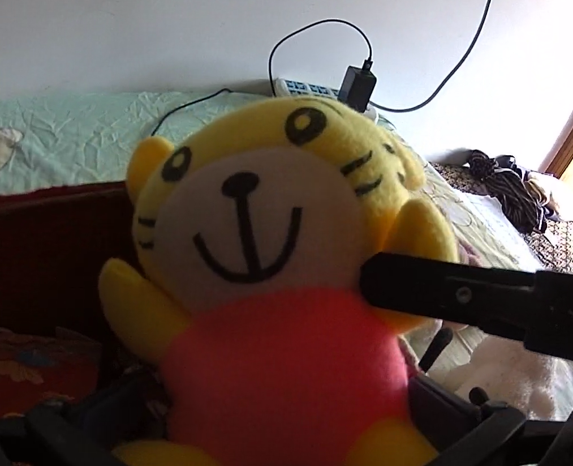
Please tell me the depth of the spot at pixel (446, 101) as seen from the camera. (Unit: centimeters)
The spot at pixel (446, 101) sits about 82.5 cm away.
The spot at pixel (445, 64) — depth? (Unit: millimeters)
Roughly 753 mm from the viewpoint.
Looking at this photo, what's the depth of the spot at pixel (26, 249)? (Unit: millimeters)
Around 184 mm.
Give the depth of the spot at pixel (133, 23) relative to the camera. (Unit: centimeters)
Its depth is about 50.0 cm.
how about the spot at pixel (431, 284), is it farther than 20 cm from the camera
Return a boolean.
false
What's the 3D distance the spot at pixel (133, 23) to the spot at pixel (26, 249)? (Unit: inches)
Roughly 17.3 in.
